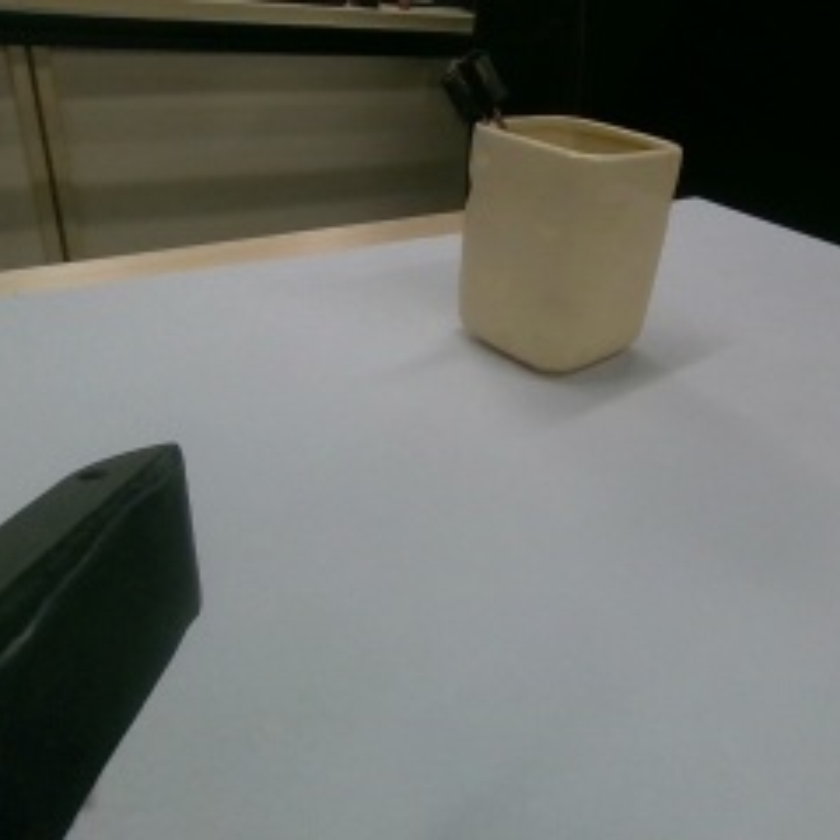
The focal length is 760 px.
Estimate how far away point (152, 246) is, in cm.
154.6
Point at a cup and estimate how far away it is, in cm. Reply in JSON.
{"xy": [565, 239], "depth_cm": 34.5}
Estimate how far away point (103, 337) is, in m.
0.371
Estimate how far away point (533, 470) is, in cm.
31.2
